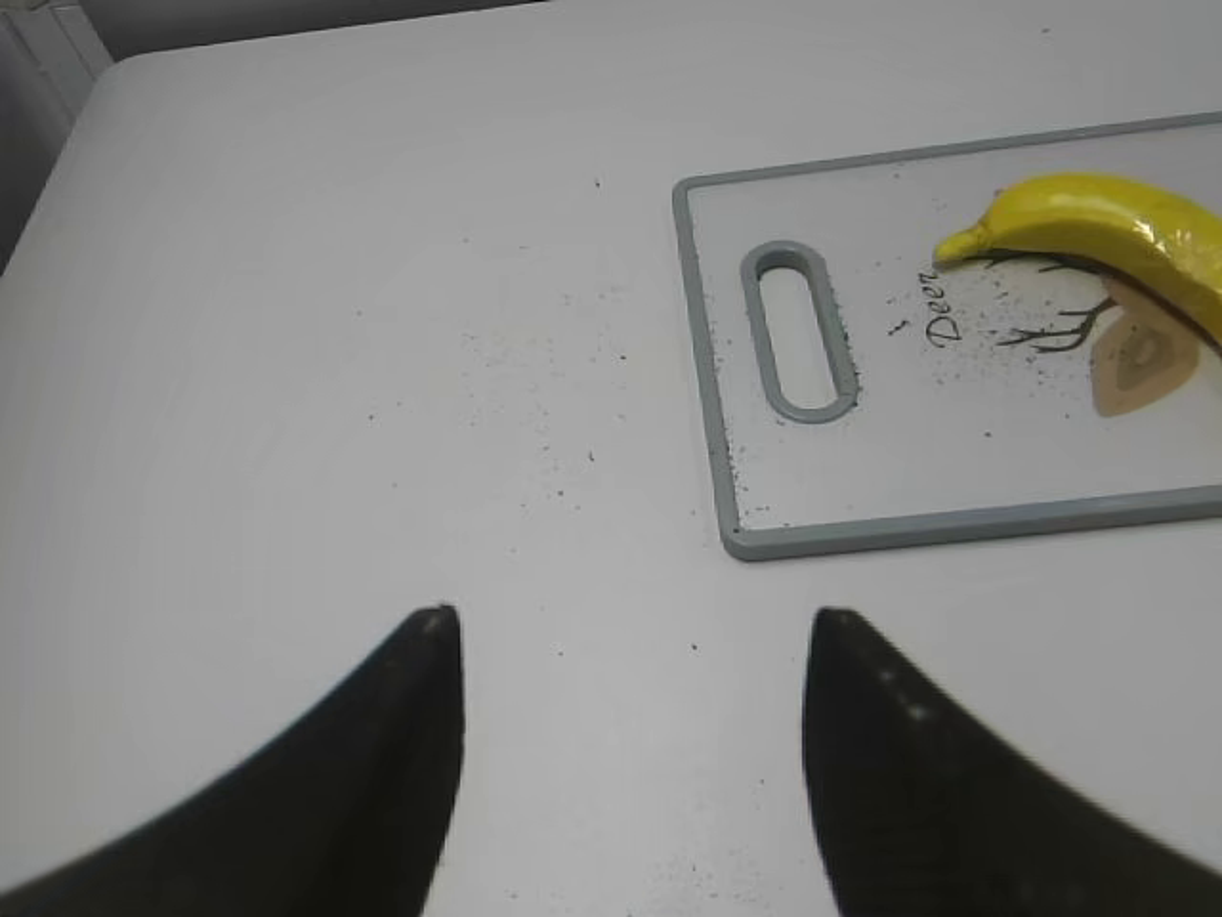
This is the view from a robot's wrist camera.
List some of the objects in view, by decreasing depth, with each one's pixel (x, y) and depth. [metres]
- yellow banana: [1169, 243]; 0.399 m
- white cutting board: [953, 432]; 0.388 m

